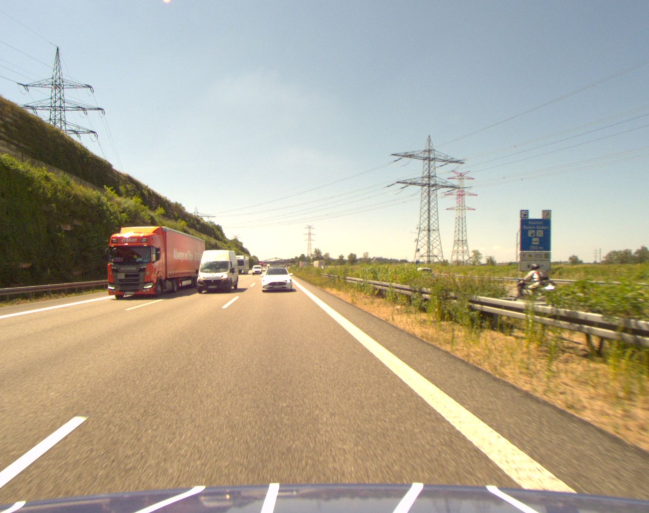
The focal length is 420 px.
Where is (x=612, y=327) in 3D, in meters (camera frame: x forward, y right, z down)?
(6.68, 4.11, 1.06)

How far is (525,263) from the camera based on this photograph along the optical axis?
4441 cm

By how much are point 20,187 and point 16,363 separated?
25.2 metres

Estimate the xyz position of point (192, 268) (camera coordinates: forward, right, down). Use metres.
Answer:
(30.95, -10.09, 0.94)

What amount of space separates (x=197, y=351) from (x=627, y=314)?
6856mm

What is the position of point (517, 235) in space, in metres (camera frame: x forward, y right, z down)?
(45.10, 18.86, -1.96)

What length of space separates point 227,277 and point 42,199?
612 inches

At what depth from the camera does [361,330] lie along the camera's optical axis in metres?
10.5

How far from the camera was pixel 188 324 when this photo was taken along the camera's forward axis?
39.3 ft

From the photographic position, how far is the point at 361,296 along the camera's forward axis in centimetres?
2041

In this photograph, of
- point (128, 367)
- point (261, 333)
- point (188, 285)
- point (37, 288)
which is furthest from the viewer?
point (188, 285)

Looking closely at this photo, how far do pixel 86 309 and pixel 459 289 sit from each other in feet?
48.4

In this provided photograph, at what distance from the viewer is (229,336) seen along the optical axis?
985 cm

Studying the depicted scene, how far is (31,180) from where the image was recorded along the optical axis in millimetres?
27835

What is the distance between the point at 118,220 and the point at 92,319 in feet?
102

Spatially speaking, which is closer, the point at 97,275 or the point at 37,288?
the point at 37,288

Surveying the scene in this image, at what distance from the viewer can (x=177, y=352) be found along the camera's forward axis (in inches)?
318

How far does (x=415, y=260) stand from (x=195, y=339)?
219 ft

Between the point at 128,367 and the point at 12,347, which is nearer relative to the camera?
the point at 128,367

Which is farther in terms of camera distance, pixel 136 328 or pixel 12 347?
pixel 136 328

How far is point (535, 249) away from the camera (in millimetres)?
44457

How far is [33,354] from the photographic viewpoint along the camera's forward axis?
7.86 m

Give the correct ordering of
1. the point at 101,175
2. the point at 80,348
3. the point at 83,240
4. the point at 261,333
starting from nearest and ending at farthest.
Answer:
the point at 80,348 → the point at 261,333 → the point at 83,240 → the point at 101,175
